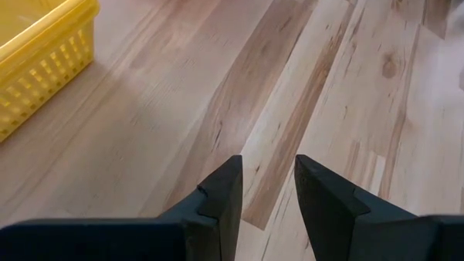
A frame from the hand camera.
1. Give the two-axis move, ignoring depth, that centers the gripper on the yellow basket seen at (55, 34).
A: 11.4 cm right and 5.5 cm up
B: 11.4 cm left and 5.5 cm up
C: 11.4 cm right and 5.5 cm down
D: 11.4 cm left and 5.5 cm down
B: 11.4 cm left and 5.5 cm up
2. How much more forward travel do the fingers need to be level with the yellow basket?
A: 4.5 cm
B: 2.9 cm
C: 1.9 cm
A: 4.5 cm
